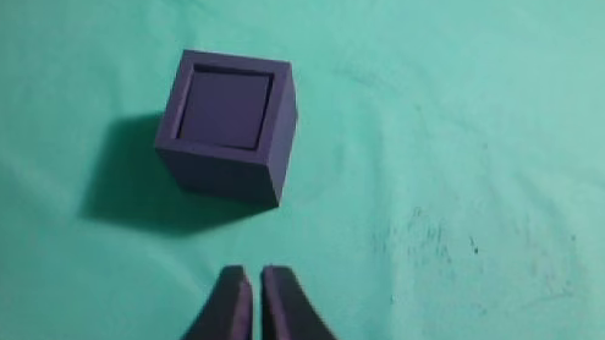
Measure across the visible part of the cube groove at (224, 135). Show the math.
Real size: about 10.7 cm
Edge pixels: (214, 194), (239, 56)
Size in pixels = sqrt((239 - 214)^2 + (194 - 56)^2) = 140 px
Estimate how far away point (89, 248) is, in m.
0.465
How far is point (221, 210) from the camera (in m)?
0.464
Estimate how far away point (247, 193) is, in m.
0.444
